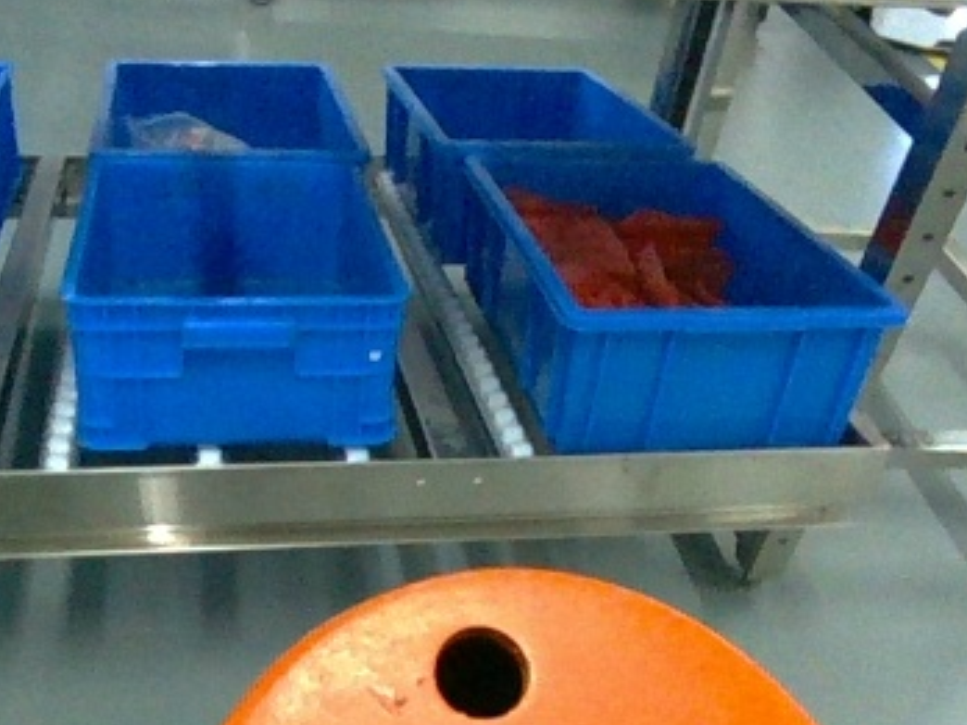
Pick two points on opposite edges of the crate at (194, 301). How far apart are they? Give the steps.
Physical size ~ 30.8 cm
Endpoints: (68, 303), (404, 299)
Apparent size = sqrt((404 - 68)**2 + (303 - 299)**2) = 336 px
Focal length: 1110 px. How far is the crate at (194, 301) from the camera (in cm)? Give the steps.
Depth = focal length * physical size / apparent size = 1110 * 30.8 / 336 = 101.8 cm
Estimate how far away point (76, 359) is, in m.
1.040
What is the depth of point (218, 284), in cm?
144.9
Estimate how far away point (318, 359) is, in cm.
106.7
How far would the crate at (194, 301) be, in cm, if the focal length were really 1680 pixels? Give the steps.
Depth = focal length * physical size / apparent size = 1680 * 30.8 / 336 = 154.0 cm
